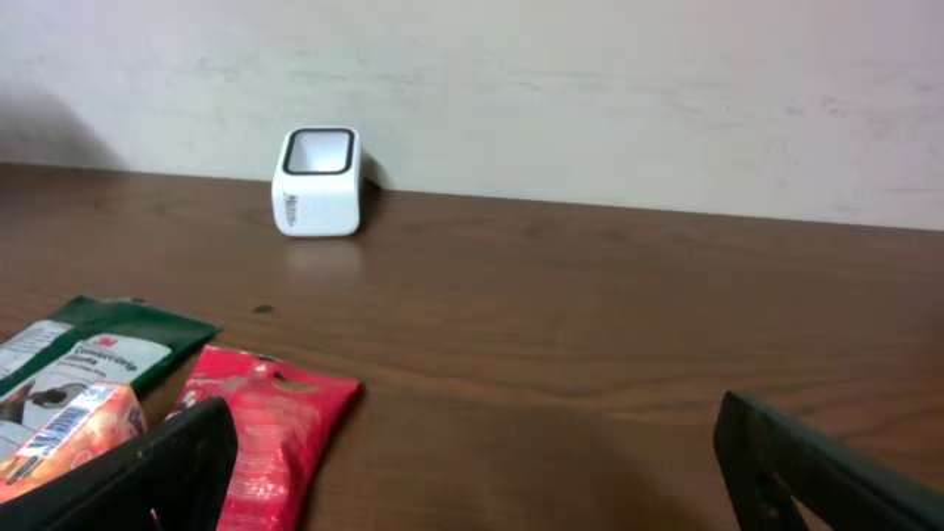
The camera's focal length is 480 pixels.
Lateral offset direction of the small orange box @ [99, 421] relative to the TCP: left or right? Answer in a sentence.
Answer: To reach the small orange box @ [99, 421], the hand has to go left.
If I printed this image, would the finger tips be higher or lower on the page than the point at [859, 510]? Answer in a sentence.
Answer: In the image, the finger tips appear higher than the point at [859, 510].
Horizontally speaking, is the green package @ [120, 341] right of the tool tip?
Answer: no
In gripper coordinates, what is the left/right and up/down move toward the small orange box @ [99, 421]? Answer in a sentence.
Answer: Aligning the claw with the small orange box @ [99, 421] in the end effector's frame takes 18.5 centimeters left and 9.9 centimeters down.
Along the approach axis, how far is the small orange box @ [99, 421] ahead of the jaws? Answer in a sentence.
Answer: The fingertips would come level with the small orange box @ [99, 421] after a forward move of 11.0 centimeters.
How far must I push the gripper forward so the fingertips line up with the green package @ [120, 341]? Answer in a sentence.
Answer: Looking down the gripper's axis, the fingertips are behind the green package @ [120, 341] by 21.0 centimeters.
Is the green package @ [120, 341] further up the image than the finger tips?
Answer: Yes.
